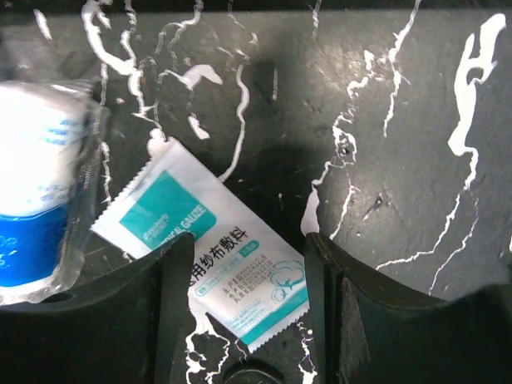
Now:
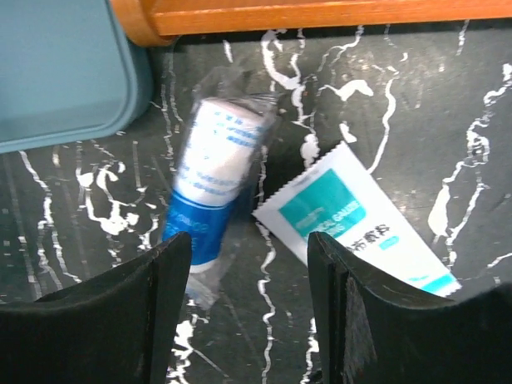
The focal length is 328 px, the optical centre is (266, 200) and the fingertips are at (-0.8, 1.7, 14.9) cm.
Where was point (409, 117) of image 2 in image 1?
[266, 110]
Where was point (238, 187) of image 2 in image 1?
[55, 192]
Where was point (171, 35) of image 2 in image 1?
out of view
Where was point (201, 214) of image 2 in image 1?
[5, 227]
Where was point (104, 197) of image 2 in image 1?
out of view
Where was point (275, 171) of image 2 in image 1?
[121, 172]
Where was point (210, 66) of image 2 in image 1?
[24, 42]
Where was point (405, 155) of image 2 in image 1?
[266, 154]
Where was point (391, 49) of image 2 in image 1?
[238, 29]
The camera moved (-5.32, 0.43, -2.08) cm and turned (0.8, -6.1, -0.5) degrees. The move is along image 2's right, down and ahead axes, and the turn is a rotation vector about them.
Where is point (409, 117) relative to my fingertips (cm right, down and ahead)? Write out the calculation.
Match in image 1: (266, 110)
Lens distortion: small
Corrected for the turn = (266, 110) rotated by (-0.8, 6.1, 0.5) degrees = (302, 115)
Shift in x = 302 − 409 = -107 px
Pixels from centre = 302 − 266 = 36 px
Depth = (focal length × move right − pixels from centre × move ahead) / shift = (328 × (-5.32) − 36 × (-2.08)) / (-107) = (-1744.96 − (-74.88)) / (-107) = -1670.08 / (-107) = 15.6 cm
Right of the camera = (x − centre x) × depth / focal length = (409 − 266) × 15.6 / 328 = 6.8 cm
Down from the camera = (y − centre y) × depth / focal length = (117 − 200) × 15.6 / 328 = -3.9 cm
Offset = (right, down, depth) − fingertips = (6.8, -3.9, 15.6) − (-0.8, 1.7, 14.9) = (7.6, -5.6, 0.7) cm
Would closing now pinch that exact spot? no
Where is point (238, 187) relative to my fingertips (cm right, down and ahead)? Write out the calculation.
Match in image 1: (55, 192)
Lens distortion: small
Corrected for the turn = (55, 192) rotated by (-0.8, 6.1, 0.5) degrees = (101, 195)
Shift in x = 101 − 238 = -137 px
Pixels from centre = 101 − 266 = -165 px
Depth = (focal length × move right − pixels from centre × move ahead) / shift = (328 × (-5.32) − (-165) × (-2.08)) / (-137) = (-1744.96 − 343.2) / (-137) = -2088.16 / (-137) = 15.2 cm
Right of the camera = (x − centre x) × depth / focal length = (238 − 266) × 15.2 / 328 = -1.3 cm
Down from the camera = (y − centre y) × depth / focal length = (187 − 200) × 15.2 / 328 = -0.6 cm
Offset = (right, down, depth) − fingertips = (-1.3, -0.6, 15.2) − (-0.8, 1.7, 14.9) = (-0.5, -2.3, 0.3) cm
Would closing now pinch that exact spot? no
